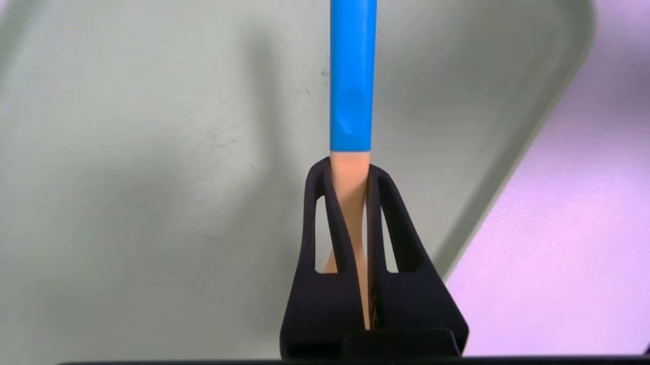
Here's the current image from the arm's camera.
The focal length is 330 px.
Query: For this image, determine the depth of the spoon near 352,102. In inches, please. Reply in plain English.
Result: The range from the camera to the spoon near 352,102 is 5 inches.
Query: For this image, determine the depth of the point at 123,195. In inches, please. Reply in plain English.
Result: The range from the camera to the point at 123,195 is 7 inches.
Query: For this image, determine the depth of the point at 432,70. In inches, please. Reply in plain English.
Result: The range from the camera to the point at 432,70 is 7 inches.
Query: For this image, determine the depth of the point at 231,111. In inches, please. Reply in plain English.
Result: The range from the camera to the point at 231,111 is 7 inches.
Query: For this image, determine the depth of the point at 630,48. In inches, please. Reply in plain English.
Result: The range from the camera to the point at 630,48 is 7 inches.
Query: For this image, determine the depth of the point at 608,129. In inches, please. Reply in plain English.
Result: The range from the camera to the point at 608,129 is 7 inches.
